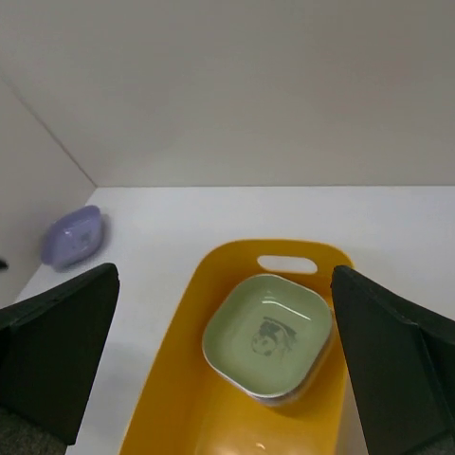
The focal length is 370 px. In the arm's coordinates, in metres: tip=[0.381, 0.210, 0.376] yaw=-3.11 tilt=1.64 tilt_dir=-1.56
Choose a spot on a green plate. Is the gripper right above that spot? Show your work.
Green plate: pixel (265, 336)
Going straight down, the gripper lands at: (337, 436)
Offset right in the image ≈ -0.083 m
Offset up in the image ≈ 0.142 m
Image right, in the arm's axes = (cos(yaw), sin(yaw)) = (cos(-3.11), sin(-3.11)) = (-1.000, -0.032)
Image up, in the arm's axes = (-sin(yaw), cos(yaw)) = (0.032, -1.000)
Move = offset right * image right + offset up * image up = -0.083 * (-1.000, -0.032) + 0.142 * (0.032, -1.000) = (0.088, -0.139) m
New position = tip + move = (0.381, 0.210) + (0.088, -0.139) = (0.469, 0.071) m
Distance to move = sqrt(0.088^2 + (-0.139)^2) = 0.165 m
Lined up (within 0.02 m)? 0.165 >= 0.02, so no
